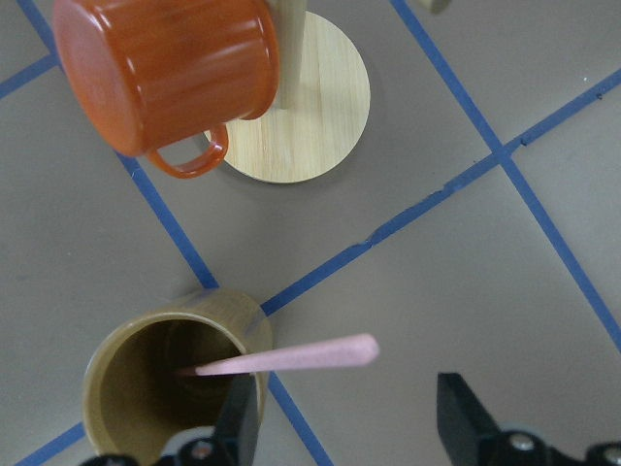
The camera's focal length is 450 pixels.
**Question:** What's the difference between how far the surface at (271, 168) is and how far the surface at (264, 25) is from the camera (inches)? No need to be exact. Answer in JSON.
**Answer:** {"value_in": 5}

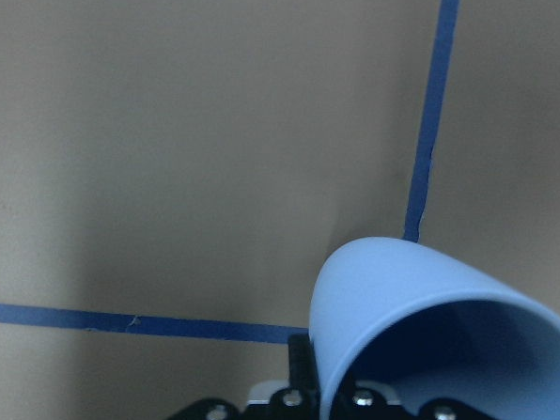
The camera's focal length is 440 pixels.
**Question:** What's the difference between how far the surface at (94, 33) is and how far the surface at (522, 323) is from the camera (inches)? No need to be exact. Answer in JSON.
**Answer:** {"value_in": 2}

